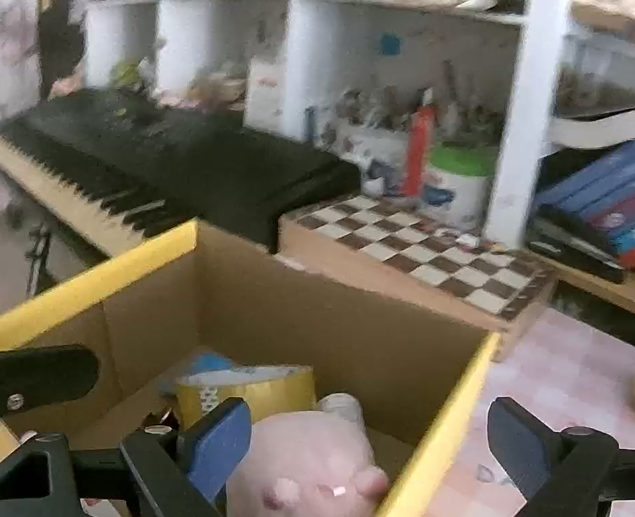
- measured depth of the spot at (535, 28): 43.8 cm
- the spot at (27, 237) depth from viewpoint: 208.6 cm
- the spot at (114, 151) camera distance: 77.4 cm
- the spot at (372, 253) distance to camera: 49.9 cm
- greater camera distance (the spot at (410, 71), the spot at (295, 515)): the spot at (410, 71)
